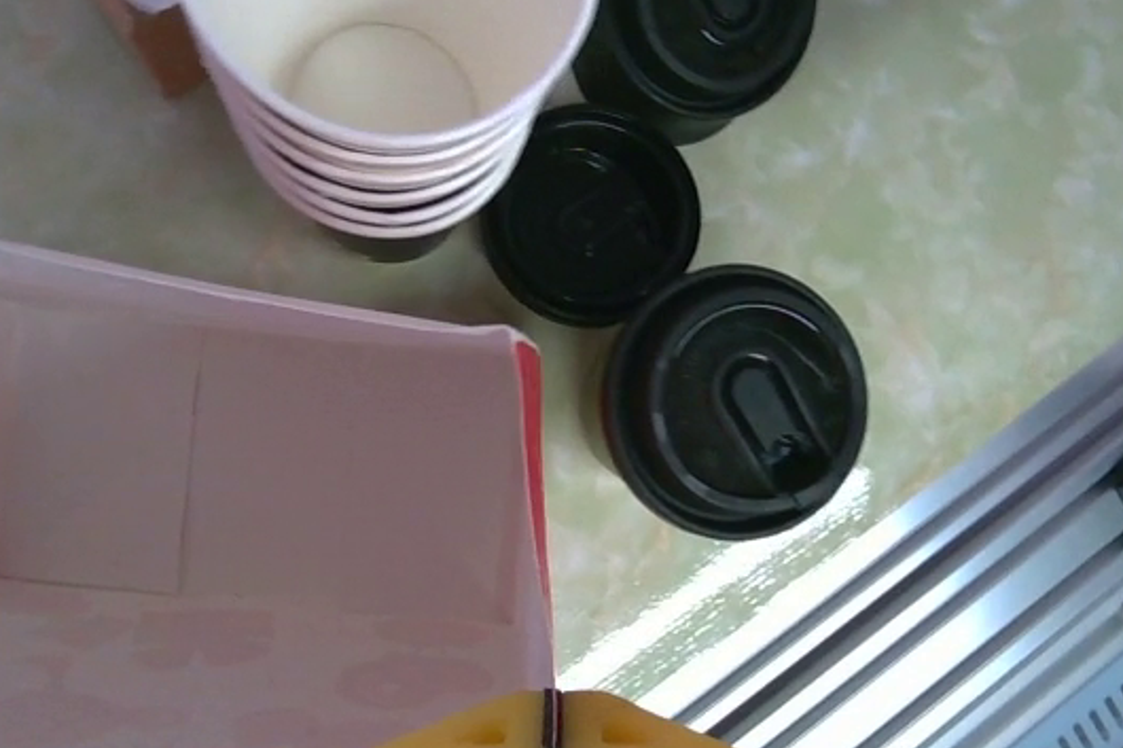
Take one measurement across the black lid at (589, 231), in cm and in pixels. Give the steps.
Real size: about 9.1 cm
Endpoints: (541, 315), (649, 130)
Size in the image = sqrt((649 - 541)^2 + (315 - 130)^2) = 214 px
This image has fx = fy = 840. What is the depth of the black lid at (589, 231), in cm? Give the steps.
Depth = focal length * real size / size in the image = 840 * 9.1 / 214 = 35.7 cm
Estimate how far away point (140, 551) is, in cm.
25.5
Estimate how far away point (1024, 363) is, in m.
0.411
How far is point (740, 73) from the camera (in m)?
0.319
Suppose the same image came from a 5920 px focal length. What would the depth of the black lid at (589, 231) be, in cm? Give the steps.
Depth = focal length * real size / size in the image = 5920 * 9.1 / 214 = 251.7 cm
